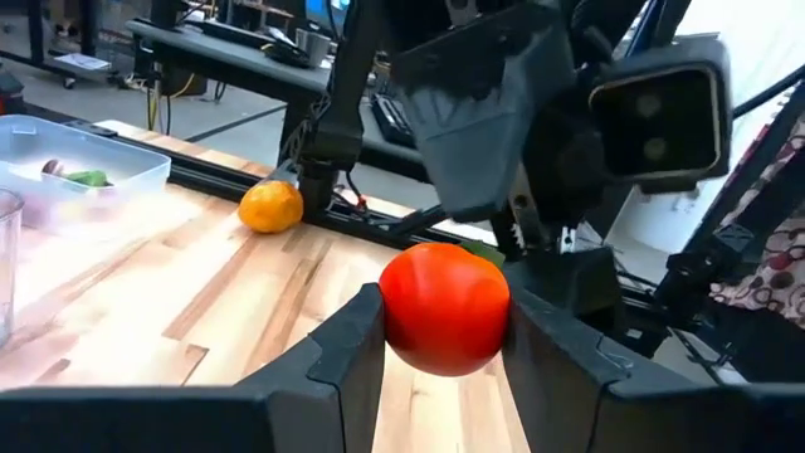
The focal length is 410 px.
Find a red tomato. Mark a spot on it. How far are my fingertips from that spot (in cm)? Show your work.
Where the fingertips would meet: at (444, 301), depth ≈ 11.0 cm
Red tomato: at (448, 283), depth ≈ 9.1 cm
Ahead = object depth - fingertip depth = 9.1 - 11.0 = -1.9 cm
Right of the fingertips ≈ -0.1 cm
Down from the fingertips ≈ -0.7 cm
Total distance = sqrt(ahead^2 + right^2 + down^2) = sqrt((-1.9)^2 + (-0.1)^2 + (-0.7)^2) = 2.0 cm
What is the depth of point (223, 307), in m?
0.39
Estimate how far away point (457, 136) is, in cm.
11.3
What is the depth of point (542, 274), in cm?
16.5
